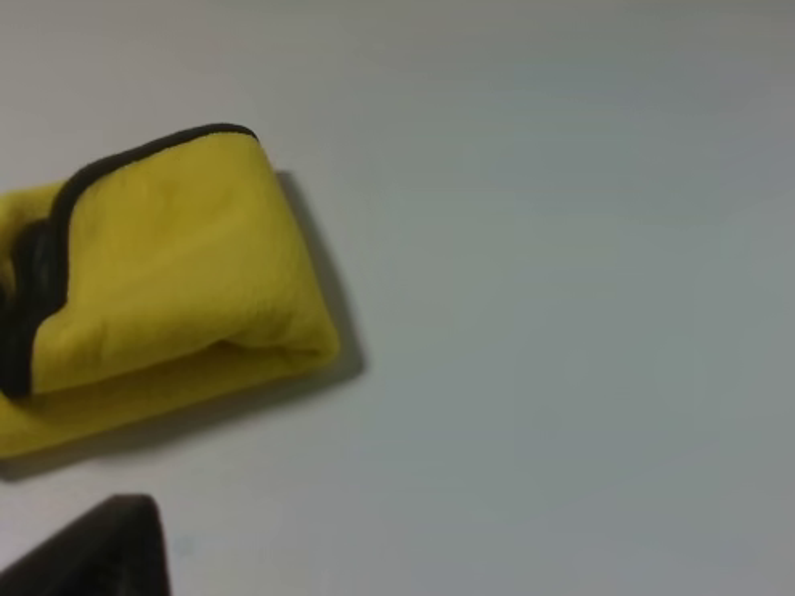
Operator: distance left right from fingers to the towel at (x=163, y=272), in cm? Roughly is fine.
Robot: Left: 15 centimeters.
